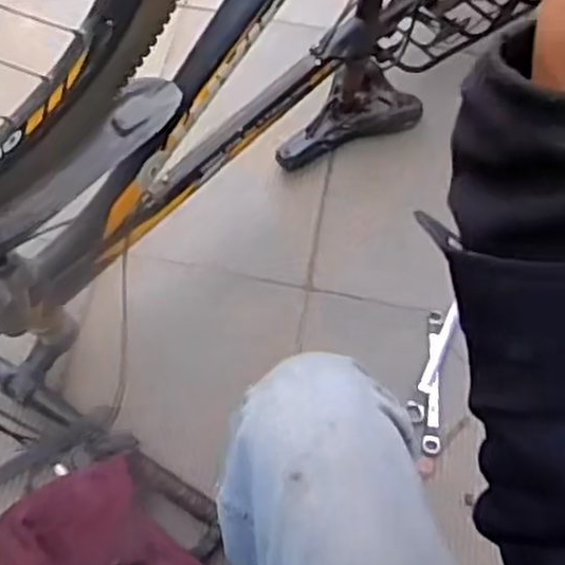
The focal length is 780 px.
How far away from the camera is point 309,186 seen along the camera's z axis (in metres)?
1.181

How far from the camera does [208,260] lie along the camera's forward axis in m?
1.085

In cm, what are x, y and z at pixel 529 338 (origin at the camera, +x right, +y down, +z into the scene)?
(8.7, 1.9, 28.1)

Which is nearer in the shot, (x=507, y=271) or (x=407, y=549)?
(x=507, y=271)

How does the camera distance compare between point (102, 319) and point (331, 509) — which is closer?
point (331, 509)

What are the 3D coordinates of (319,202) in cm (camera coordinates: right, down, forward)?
(5.4, -12.1, 116.8)

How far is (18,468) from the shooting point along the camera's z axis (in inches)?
36.40

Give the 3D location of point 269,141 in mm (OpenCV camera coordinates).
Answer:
(-21, -214, 1170)

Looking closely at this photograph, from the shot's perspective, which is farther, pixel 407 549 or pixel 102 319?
pixel 102 319

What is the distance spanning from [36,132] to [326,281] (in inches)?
22.62

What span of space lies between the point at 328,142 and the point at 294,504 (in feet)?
2.476

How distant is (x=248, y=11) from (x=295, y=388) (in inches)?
16.05

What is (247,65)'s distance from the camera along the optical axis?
1.304 m

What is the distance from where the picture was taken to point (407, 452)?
51.5 centimetres

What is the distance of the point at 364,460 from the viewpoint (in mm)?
490

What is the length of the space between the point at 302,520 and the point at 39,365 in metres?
0.544

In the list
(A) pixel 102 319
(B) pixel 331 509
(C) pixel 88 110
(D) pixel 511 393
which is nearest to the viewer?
(D) pixel 511 393

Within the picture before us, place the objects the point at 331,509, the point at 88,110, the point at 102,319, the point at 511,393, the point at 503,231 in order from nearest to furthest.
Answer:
the point at 503,231
the point at 511,393
the point at 331,509
the point at 88,110
the point at 102,319

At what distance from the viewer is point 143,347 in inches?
42.58

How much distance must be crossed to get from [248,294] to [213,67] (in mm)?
399

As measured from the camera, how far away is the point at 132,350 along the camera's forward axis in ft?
3.545

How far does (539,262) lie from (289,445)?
26.7cm

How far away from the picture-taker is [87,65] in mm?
588
